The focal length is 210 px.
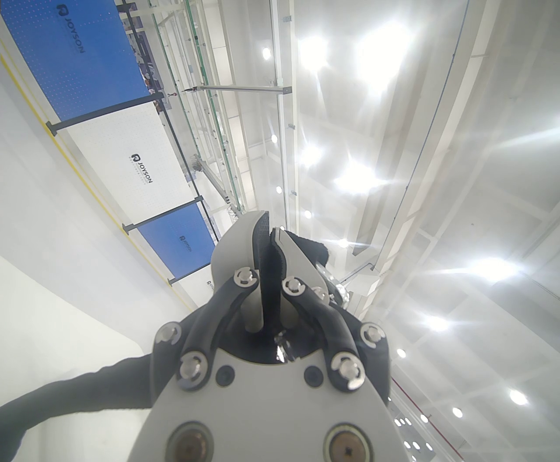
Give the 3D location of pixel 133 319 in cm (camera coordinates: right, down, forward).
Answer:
(-160.0, 102.1, 232.8)

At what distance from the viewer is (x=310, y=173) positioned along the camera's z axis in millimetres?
5068

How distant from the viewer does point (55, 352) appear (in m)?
0.329

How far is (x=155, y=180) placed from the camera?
2.925 meters

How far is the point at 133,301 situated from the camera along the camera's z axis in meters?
2.503

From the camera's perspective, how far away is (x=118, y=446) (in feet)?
1.093

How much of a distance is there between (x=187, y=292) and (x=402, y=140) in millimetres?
4796

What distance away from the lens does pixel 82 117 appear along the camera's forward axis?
219.4 centimetres

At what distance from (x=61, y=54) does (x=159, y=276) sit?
3.224 meters

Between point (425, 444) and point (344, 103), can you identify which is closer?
point (344, 103)

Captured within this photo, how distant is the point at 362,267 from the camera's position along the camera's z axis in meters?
5.298

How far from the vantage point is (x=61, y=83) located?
76.49 inches

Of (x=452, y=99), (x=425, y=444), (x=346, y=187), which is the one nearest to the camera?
(x=452, y=99)

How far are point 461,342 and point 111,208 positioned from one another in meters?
6.980

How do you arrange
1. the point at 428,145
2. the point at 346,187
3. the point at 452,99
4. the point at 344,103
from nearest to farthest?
the point at 452,99, the point at 428,145, the point at 344,103, the point at 346,187

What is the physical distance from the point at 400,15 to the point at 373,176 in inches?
91.85

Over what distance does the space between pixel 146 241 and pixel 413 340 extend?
6595 millimetres

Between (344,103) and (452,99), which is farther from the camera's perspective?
(344,103)

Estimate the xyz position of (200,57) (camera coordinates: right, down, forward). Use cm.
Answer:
(-180.0, -433.3, 501.1)

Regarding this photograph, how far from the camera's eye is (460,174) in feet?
10.101

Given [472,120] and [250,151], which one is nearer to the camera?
[472,120]

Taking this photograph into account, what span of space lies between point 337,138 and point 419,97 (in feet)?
4.825

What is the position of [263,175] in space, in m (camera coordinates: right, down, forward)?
(-0.274, -1.723, 6.539)
